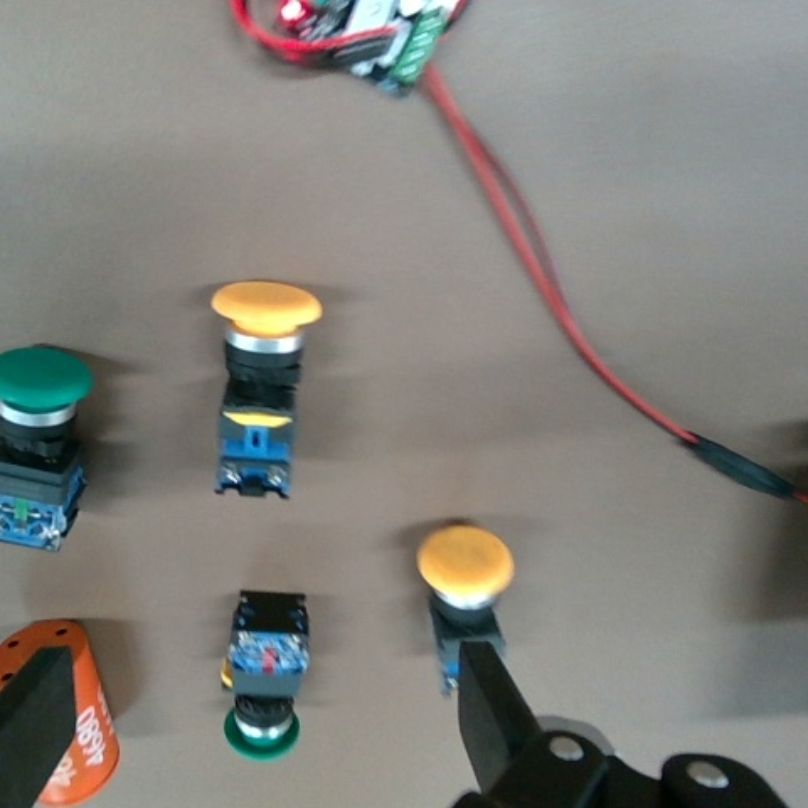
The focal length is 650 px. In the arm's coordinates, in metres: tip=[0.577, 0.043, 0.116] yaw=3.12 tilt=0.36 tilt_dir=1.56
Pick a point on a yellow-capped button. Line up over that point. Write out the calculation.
Yellow-capped button: pixel (266, 310)
Where the gripper would land: (282, 465)
Error right in the image ~ -0.003 m
Error up in the image ~ 0.060 m
Image right, in the arm's axes = (cos(yaw), sin(yaw)) = (cos(3.12), sin(3.12)) = (-1.000, 0.022)
Image up, in the arm's axes = (-sin(yaw), cos(yaw)) = (-0.022, -1.000)
Move = error right * image right + error up * image up = -0.003 * (-1.000, 0.022) + 0.060 * (-0.022, -1.000) = (0.002, -0.060) m
New position = tip + move = (0.577, 0.043) + (0.002, -0.060) = (0.579, -0.017) m
Distance to move = sqrt(0.002**2 + (-0.060)**2) = 0.060 m
Lined up before the move (within 0.02 m)? 0.060 >= 0.02, so no
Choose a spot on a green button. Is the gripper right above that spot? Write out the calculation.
Green button: pixel (34, 379)
Where the gripper would land: (282, 465)
Error right in the image ~ -0.091 m
Error up in the image ~ 0.034 m
Image right, in the arm's axes = (cos(yaw), sin(yaw)) = (cos(3.12), sin(3.12)) = (-1.000, 0.022)
Image up, in the arm's axes = (-sin(yaw), cos(yaw)) = (-0.022, -1.000)
Move = error right * image right + error up * image up = -0.091 * (-1.000, 0.022) + 0.034 * (-0.022, -1.000) = (0.090, -0.036) m
New position = tip + move = (0.577, 0.043) + (0.090, -0.036) = (0.667, 0.007) m
Distance to move = sqrt(0.090**2 + (-0.036)**2) = 0.097 m
Lined up (within 0.02 m)? 0.097 >= 0.02, so no
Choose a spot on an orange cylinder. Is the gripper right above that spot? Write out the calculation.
Orange cylinder: pixel (88, 766)
Where the gripper would land: (282, 465)
Error right in the image ~ -0.100 m
Error up in the image ~ -0.161 m
Image right, in the arm's axes = (cos(yaw), sin(yaw)) = (cos(3.12), sin(3.12)) = (-1.000, 0.022)
Image up, in the arm's axes = (-sin(yaw), cos(yaw)) = (-0.022, -1.000)
Move = error right * image right + error up * image up = -0.100 * (-1.000, 0.022) + (-0.161) * (-0.022, -1.000) = (0.104, 0.159) m
New position = tip + move = (0.577, 0.043) + (0.104, 0.159) = (0.681, 0.202) m
Distance to move = sqrt(0.104**2 + 0.159**2) = 0.190 m
Lined up (within 0.02 m)? 0.190 >= 0.02, so no
